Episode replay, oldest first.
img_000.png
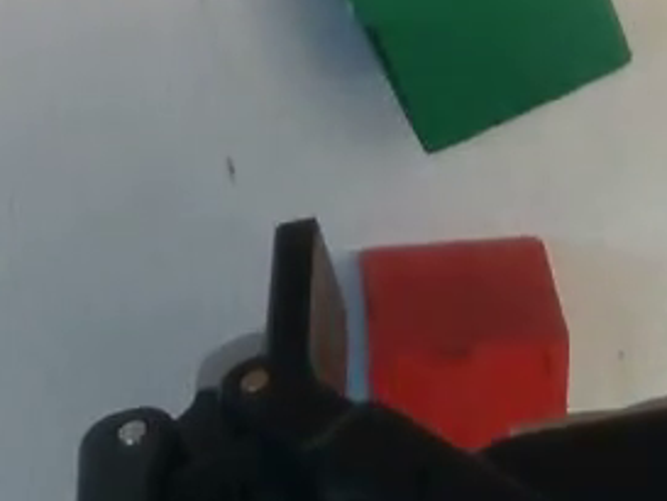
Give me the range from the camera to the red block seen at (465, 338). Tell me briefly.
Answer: Estimated at 35.8 cm.
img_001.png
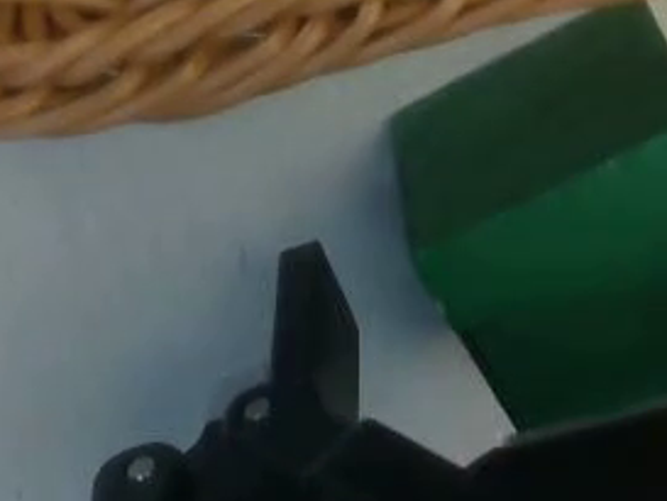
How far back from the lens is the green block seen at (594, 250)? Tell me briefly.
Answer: 22.4 cm, roughly.
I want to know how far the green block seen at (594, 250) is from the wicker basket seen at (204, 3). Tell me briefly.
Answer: About 7.2 cm, straight-line.
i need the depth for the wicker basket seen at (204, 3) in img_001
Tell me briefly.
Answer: Looks like 18.8 cm.
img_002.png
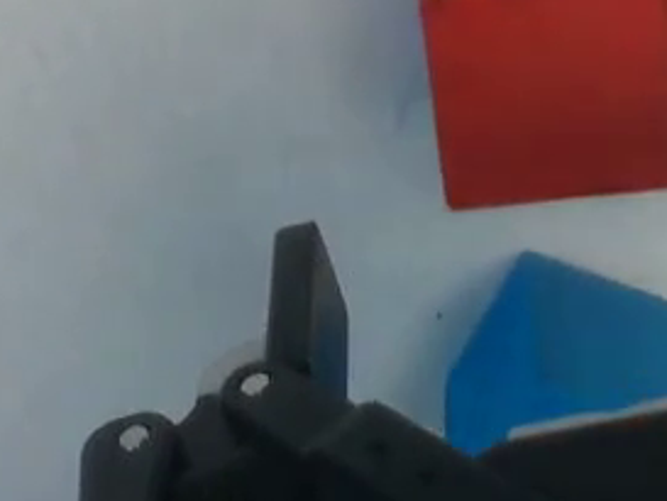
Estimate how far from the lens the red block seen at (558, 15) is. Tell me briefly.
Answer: Roughly 26.5 cm from the viewpoint.
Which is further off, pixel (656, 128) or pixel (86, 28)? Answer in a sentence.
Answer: Pixel (86, 28) is the more distant one.
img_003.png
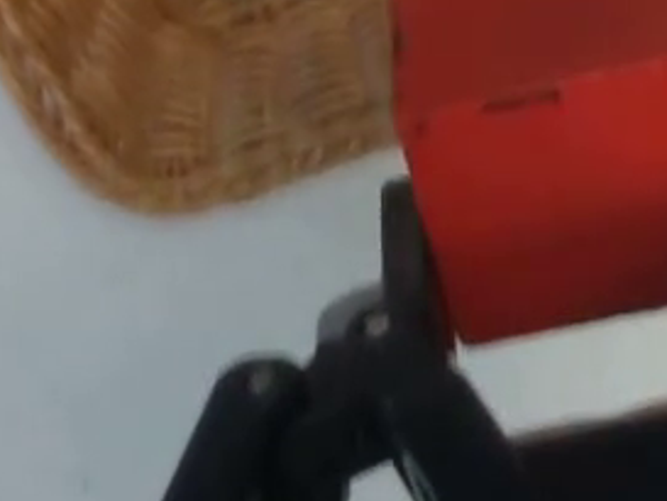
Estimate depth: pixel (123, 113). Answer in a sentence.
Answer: That's 43.7 cm.
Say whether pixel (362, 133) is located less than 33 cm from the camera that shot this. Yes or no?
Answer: No
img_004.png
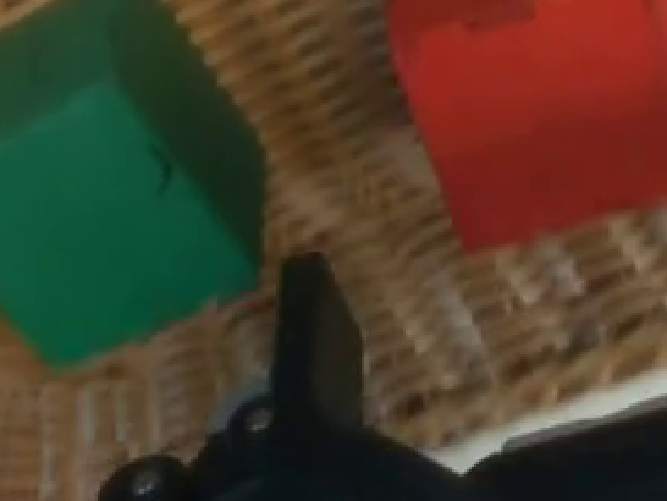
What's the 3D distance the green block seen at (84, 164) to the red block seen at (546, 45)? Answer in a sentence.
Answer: I'd say 8.4 cm.
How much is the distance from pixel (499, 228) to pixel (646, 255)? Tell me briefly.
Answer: Close to 4.7 cm.
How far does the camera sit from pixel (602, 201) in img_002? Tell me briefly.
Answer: Looks like 35.4 cm.
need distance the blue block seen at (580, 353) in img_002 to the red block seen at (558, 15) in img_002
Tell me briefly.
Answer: ~10.1 cm
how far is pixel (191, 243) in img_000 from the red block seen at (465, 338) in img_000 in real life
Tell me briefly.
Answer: Approximately 8.2 cm.
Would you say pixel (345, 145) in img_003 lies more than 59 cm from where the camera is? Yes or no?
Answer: No
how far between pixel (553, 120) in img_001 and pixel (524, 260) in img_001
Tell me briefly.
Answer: Approximately 2.4 cm.
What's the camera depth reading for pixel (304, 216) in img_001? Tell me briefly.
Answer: Maybe 27.7 cm.
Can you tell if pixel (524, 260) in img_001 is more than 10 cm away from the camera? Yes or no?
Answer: Yes
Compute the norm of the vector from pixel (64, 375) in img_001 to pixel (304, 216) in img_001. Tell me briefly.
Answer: Around 6.0 cm, point to point.
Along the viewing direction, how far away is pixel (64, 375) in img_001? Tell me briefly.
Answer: Somewhere near 29.5 cm.
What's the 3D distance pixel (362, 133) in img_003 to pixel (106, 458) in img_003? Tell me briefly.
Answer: About 21.4 cm, straight-line.
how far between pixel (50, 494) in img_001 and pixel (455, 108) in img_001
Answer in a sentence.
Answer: That's roughly 12.4 cm.
